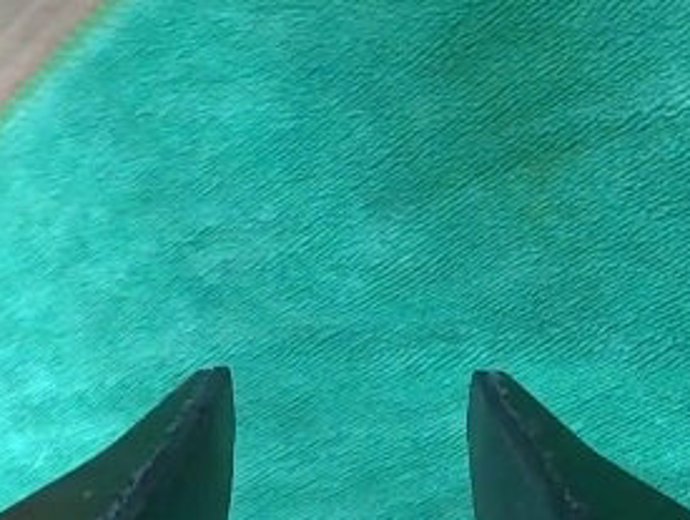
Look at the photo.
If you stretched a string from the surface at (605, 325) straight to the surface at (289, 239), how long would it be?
Around 68 millimeters

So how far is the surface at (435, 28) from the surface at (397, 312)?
Around 58 millimeters

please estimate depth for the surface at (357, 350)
Around 210 millimeters

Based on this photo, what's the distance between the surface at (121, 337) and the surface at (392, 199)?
Around 77 millimeters

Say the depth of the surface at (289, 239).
Around 208 millimeters

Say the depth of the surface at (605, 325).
Around 191 millimeters

